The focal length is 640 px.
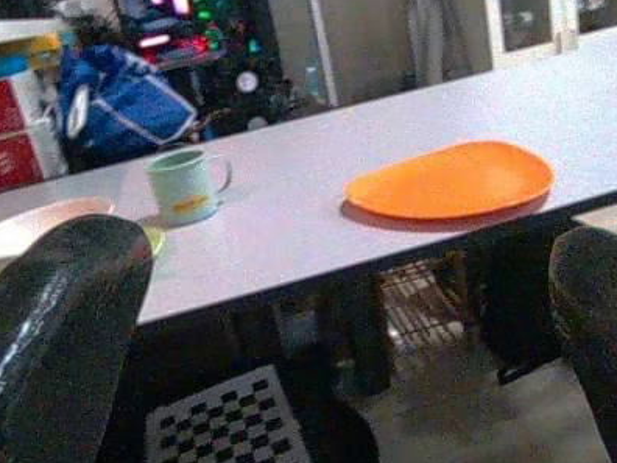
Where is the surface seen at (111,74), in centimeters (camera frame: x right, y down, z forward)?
(-40.1, -32.1, 127.0)

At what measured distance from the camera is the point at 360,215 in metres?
0.684

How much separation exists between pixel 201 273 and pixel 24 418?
22.71 inches

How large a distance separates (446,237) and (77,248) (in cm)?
53.4

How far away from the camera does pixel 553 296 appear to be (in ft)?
0.331

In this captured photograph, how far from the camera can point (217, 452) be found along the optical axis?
1.079 metres

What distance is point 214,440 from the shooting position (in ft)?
3.636

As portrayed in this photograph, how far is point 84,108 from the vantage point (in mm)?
1222

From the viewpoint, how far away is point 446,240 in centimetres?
59.2

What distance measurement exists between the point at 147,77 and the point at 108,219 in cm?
128.2

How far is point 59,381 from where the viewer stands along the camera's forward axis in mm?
72

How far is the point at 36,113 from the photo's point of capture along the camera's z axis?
122.9 cm

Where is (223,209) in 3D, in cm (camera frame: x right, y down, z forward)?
(-10.7, -2.8, 80.4)

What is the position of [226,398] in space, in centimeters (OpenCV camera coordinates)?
(-15.3, 31.2, 121.1)

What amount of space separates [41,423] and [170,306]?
52.4 cm

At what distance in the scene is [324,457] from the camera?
1015 millimetres

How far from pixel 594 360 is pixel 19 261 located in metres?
0.077
